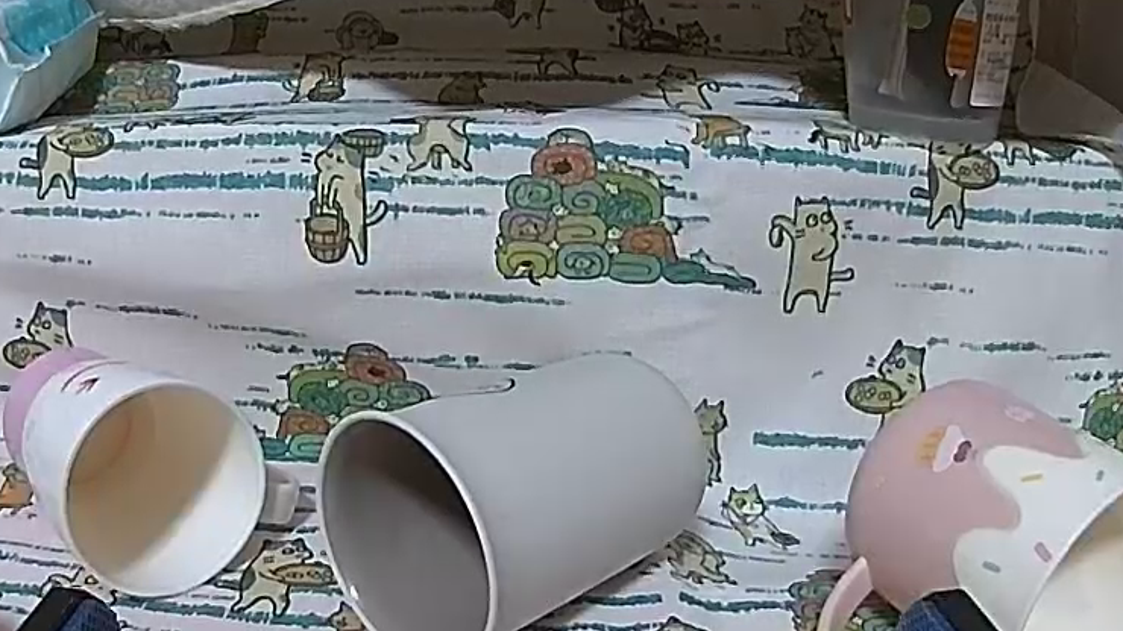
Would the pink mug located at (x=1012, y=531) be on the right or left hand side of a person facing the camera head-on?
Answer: left
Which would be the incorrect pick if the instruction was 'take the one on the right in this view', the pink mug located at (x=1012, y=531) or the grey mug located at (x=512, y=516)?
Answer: the grey mug
